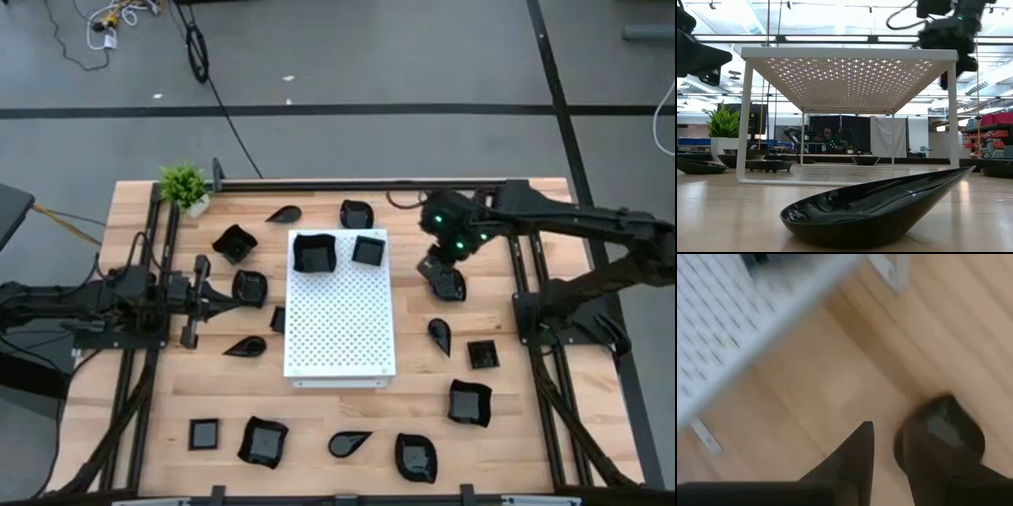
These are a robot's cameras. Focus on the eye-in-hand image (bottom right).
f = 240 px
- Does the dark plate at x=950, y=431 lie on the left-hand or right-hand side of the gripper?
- Right
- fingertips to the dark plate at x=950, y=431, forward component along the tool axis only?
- 11.9cm
